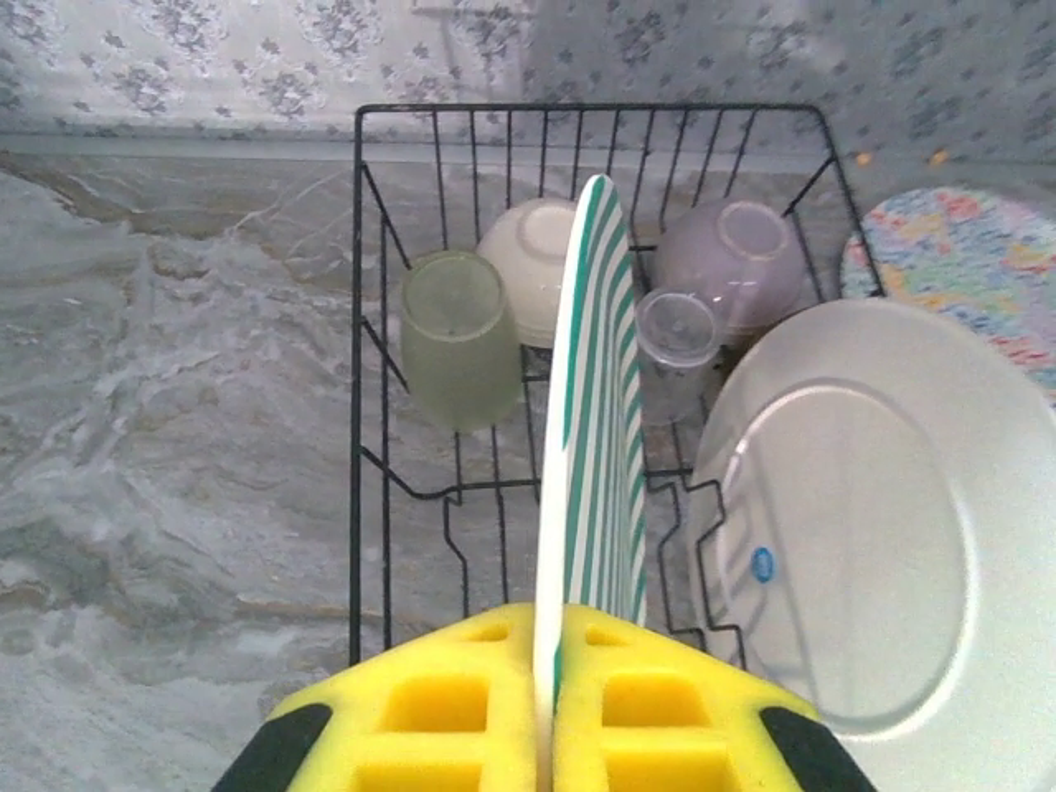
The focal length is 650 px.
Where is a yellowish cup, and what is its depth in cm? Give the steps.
Pixel: (459, 339)
Endpoints: (402, 347), (517, 336)
Size in pixels = √((517 - 402)² + (347 - 336)²) = 116 px
Real size ≈ 6.7 cm
Distance = focal length × real size / size in pixels = 650 × 6.7 / 116 = 37.5 cm
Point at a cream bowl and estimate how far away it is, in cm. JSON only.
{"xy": [537, 248], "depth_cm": 43.4}
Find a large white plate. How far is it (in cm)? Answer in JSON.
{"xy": [858, 512], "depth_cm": 29.9}
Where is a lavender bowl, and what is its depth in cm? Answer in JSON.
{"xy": [743, 256], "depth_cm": 44.1}
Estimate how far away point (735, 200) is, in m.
0.461
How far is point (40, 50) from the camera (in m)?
0.497
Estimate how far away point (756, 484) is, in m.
0.371
